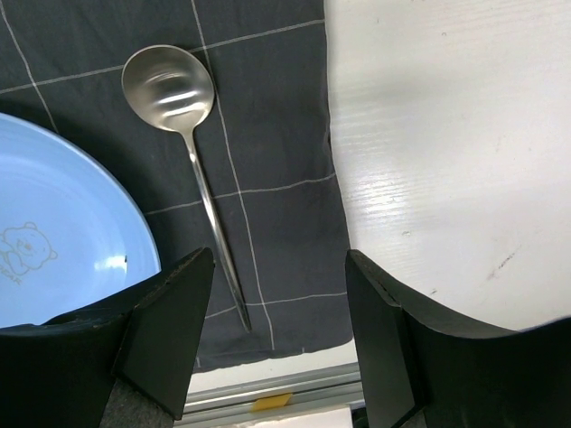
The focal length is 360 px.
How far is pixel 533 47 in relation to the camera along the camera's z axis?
21.4cm

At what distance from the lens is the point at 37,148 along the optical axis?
8.27 inches

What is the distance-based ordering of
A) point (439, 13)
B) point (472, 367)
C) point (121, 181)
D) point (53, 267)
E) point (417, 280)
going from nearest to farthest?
point (472, 367) < point (439, 13) < point (121, 181) < point (53, 267) < point (417, 280)

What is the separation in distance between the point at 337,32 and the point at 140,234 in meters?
0.172

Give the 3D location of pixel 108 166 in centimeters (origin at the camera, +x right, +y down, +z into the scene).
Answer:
(-11.1, -3.0, 22.4)

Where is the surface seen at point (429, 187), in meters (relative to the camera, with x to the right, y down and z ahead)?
(0.102, -0.019, 0.247)

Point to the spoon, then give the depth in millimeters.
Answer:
(167, 84), 198 millimeters

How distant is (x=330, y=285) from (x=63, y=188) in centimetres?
19.3

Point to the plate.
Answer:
(50,241)

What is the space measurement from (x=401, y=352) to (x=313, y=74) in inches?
6.87

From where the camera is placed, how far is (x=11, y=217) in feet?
0.768

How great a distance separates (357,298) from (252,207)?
0.131 metres

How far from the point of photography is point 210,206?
0.236 m

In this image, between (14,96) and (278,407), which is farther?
(278,407)

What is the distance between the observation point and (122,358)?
2.89 inches

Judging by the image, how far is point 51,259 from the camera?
248 millimetres

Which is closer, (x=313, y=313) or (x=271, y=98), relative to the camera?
(x=271, y=98)

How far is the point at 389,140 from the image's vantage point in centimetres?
23.2

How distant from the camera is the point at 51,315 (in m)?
0.264
